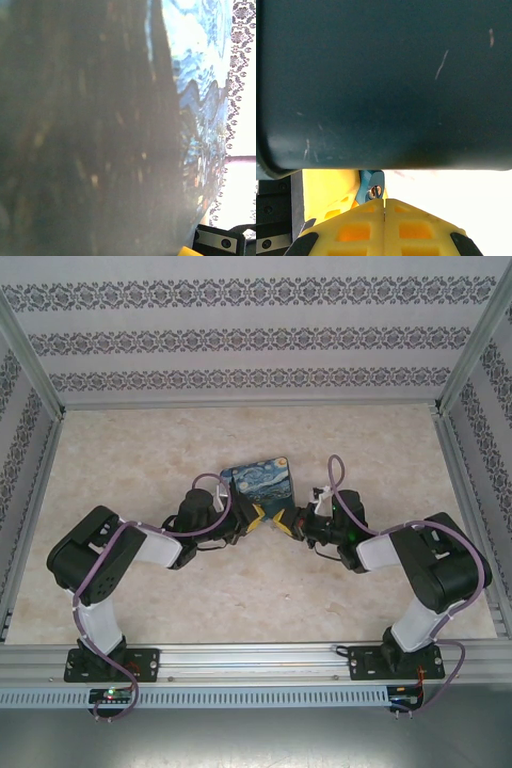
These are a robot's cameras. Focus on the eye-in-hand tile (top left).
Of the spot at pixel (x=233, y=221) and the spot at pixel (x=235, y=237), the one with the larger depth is the spot at pixel (x=233, y=221).
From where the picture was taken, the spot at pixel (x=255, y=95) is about 65.1 centimeters away.
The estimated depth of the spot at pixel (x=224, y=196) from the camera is 64.2 centimeters.
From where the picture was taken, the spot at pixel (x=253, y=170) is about 63.7 centimeters away.
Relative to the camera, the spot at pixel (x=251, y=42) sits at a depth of 66.2 centimeters.
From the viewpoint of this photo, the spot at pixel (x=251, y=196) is 63.2 centimeters away.
